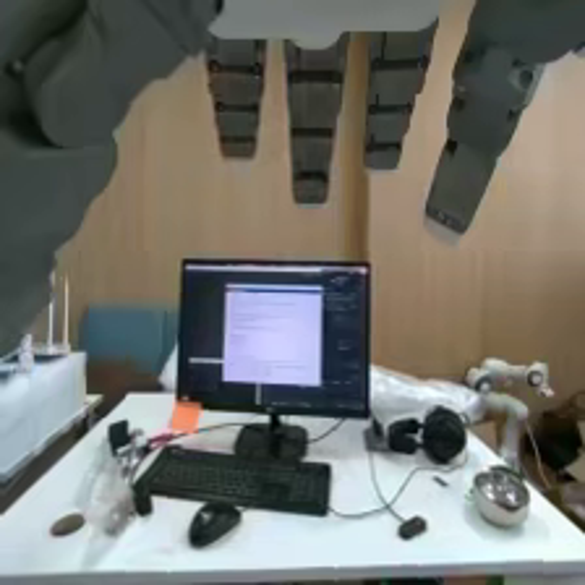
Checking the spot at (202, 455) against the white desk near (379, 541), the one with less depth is the white desk near (379, 541).
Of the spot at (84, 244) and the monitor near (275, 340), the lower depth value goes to the monitor near (275, 340).
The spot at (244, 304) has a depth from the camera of 102.6 centimeters.
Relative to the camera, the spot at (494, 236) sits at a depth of 275.1 centimeters.
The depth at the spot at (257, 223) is 274.4 centimeters.
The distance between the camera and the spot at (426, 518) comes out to 76.9 centimeters.
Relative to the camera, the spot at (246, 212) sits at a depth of 273.5 centimeters.
